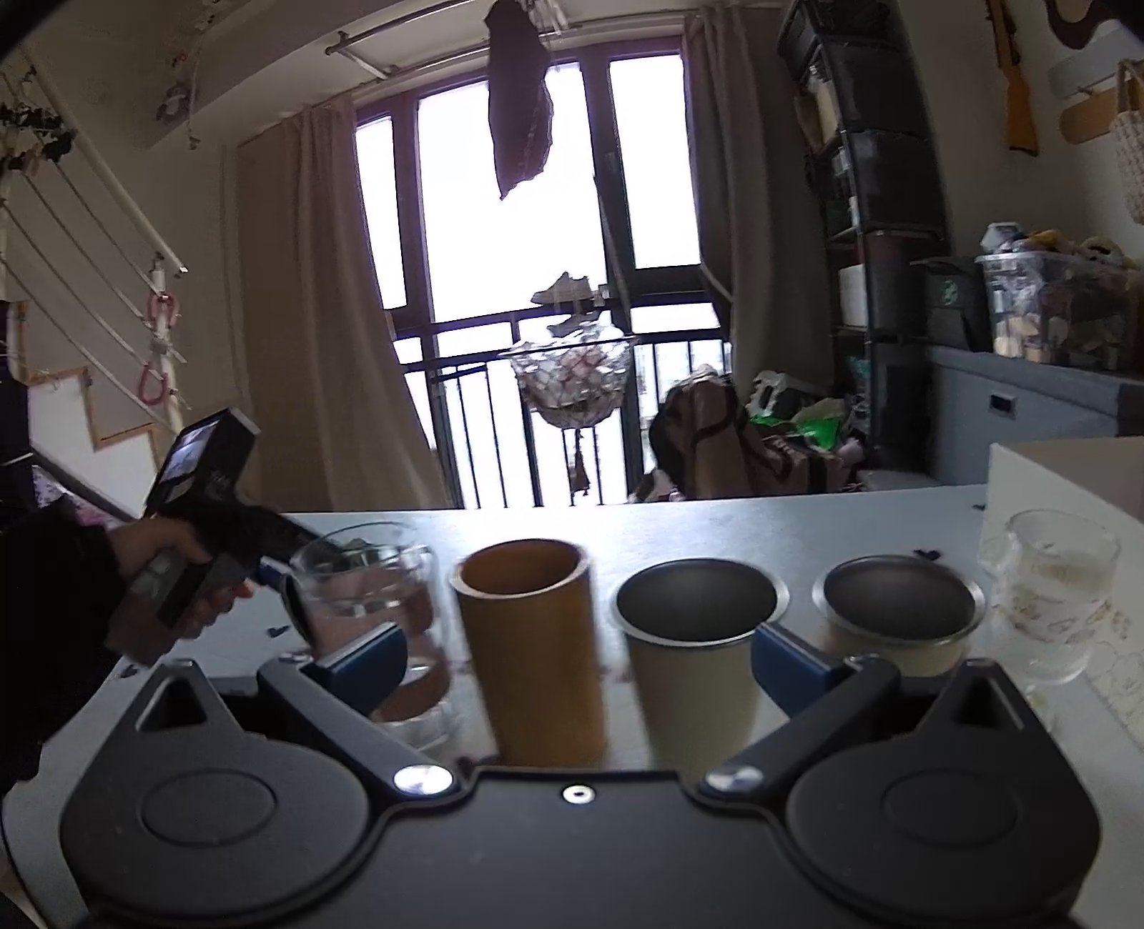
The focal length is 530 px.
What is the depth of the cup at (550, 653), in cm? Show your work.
Physical size ≈ 5.9 cm
Edge pixels: (472, 661), (596, 649)
Apparent size = √((596 - 472)² + (661 - 649)²) = 125 px
Distance = focal length · physical size / apparent size = 530 · 5.9 / 125 = 25.0 cm
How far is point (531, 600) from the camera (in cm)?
22.2
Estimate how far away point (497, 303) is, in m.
2.04
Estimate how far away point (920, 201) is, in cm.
102.1
